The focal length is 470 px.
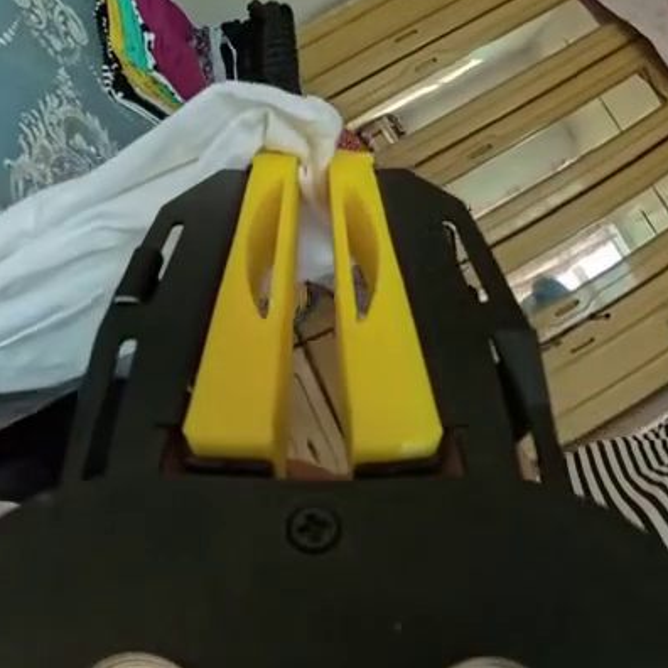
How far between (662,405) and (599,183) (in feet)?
2.73

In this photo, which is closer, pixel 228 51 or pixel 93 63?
pixel 93 63

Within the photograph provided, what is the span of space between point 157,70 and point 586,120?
140.1 centimetres

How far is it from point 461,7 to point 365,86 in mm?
450

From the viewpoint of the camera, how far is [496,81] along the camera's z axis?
138.1 centimetres

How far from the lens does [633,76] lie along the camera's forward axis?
133.1 cm

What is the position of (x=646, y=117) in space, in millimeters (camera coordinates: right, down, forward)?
(1138, -676, 1353)

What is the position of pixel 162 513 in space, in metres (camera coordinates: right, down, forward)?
(-0.021, 0.024, 0.058)

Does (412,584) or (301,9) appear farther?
(301,9)

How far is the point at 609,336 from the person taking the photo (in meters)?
1.52

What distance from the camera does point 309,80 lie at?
1.44 meters

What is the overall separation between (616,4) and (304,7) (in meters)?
1.16

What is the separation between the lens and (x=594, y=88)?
1355 millimetres

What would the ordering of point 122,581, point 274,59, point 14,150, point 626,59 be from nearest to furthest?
point 122,581
point 14,150
point 274,59
point 626,59

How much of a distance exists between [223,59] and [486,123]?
2.925 ft

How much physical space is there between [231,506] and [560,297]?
1.67 m

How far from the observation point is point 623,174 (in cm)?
141.7

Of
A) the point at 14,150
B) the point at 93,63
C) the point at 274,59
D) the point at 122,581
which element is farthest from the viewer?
the point at 274,59

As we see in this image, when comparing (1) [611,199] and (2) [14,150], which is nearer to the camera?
(2) [14,150]

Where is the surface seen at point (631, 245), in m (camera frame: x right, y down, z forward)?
(1.041, -0.239, 1.464)

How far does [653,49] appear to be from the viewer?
1.27 meters

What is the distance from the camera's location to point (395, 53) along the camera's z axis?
1388 millimetres

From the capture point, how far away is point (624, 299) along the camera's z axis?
1490mm
